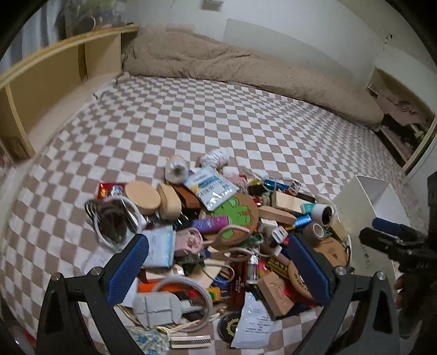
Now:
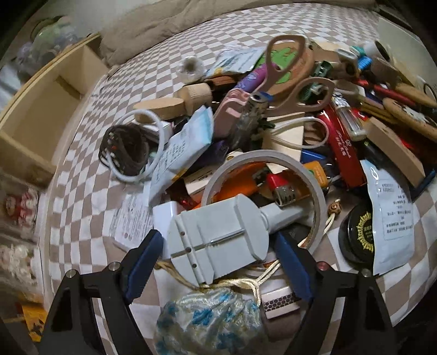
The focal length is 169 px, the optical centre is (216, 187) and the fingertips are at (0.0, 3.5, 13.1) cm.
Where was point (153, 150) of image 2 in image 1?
[128, 230]
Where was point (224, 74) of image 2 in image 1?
[197, 196]
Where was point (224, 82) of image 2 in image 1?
[193, 206]
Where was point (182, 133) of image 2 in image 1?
[152, 238]
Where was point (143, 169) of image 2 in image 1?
[118, 239]
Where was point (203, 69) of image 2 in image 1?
[186, 175]
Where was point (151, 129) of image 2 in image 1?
[132, 218]
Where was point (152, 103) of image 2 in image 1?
[140, 196]
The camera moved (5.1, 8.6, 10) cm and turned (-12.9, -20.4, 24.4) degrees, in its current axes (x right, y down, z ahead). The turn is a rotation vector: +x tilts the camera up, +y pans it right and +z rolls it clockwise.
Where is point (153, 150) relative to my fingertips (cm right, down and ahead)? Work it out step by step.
In image 1: (128, 230)
Lens distortion: too large to triangulate
Estimated depth ≈ 17.9 cm
Right of the camera ≈ -7.2 cm
Down from the camera ≈ -4.2 cm
Offset = (right, down, depth) - fingertips = (-7.2, -4.2, 17.9) - (0.0, 3.5, 13.1) = (-7.2, -7.7, 4.8) cm
Between the fingers? no
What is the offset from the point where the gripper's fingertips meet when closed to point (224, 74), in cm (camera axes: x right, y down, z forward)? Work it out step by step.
In image 1: (197, 196)
Lens distortion: too large to triangulate
Estimated depth ≈ 17.7 cm
Right of the camera ≈ 1.0 cm
Down from the camera ≈ -14.2 cm
Offset = (right, down, depth) - fingertips = (1.0, -14.2, 17.7) - (0.0, 3.5, 13.1) = (1.0, -17.7, 4.6) cm
Between the fingers? no
